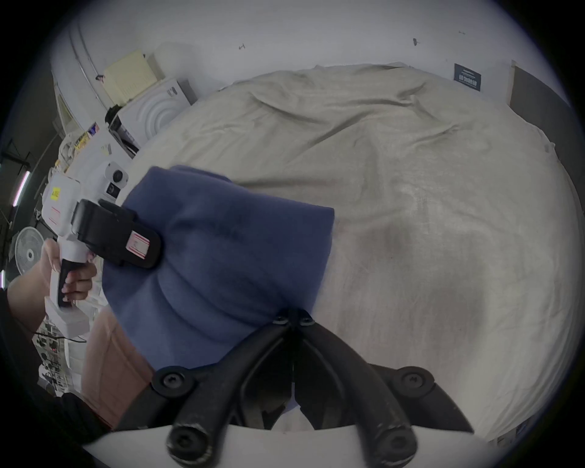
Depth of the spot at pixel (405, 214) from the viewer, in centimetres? 12.7 cm
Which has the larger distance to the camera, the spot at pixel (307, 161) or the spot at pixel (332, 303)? The spot at pixel (307, 161)
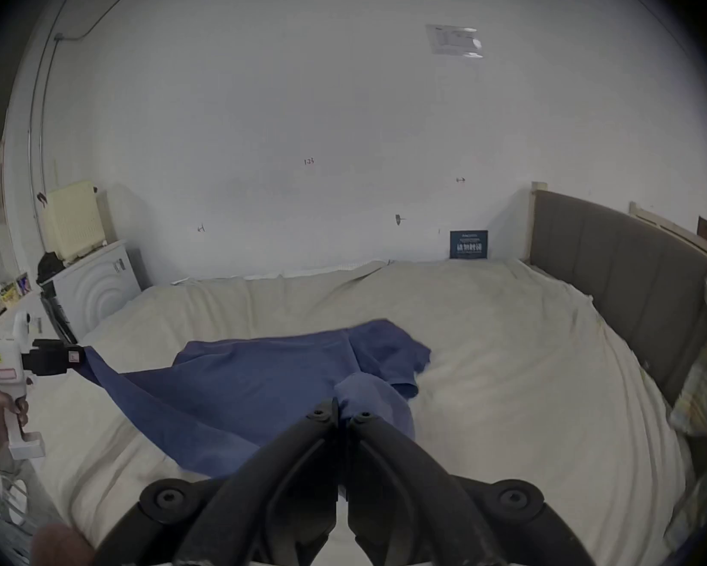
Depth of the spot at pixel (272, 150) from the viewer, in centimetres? 91.2 cm
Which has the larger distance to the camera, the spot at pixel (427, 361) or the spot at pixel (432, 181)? The spot at pixel (432, 181)
